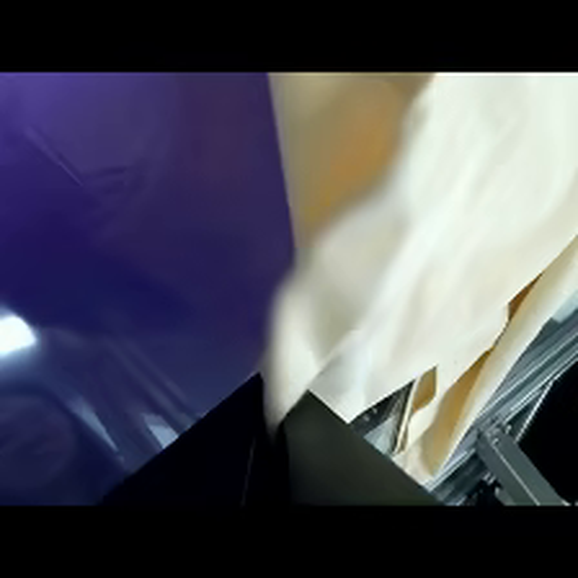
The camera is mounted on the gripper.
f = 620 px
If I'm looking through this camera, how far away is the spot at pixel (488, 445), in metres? 0.460
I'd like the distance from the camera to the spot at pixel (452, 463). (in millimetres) 453
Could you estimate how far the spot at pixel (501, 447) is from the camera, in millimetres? 459
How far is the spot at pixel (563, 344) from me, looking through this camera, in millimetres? 575
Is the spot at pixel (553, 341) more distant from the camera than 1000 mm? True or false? false
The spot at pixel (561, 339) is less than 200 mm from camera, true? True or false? false
